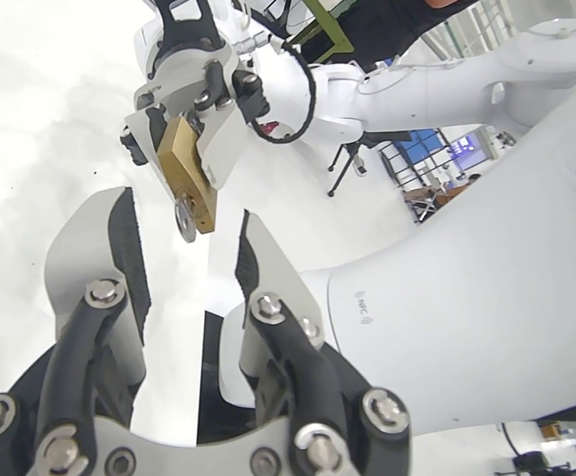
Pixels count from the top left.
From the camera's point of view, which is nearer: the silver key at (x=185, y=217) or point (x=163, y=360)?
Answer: The silver key at (x=185, y=217).
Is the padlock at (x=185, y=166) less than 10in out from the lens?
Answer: Yes.
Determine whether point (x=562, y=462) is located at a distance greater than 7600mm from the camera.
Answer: No.
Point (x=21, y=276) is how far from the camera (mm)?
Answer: ~214mm.
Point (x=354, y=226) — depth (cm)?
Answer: ~361.7cm.
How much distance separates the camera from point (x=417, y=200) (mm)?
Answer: ~5577mm.
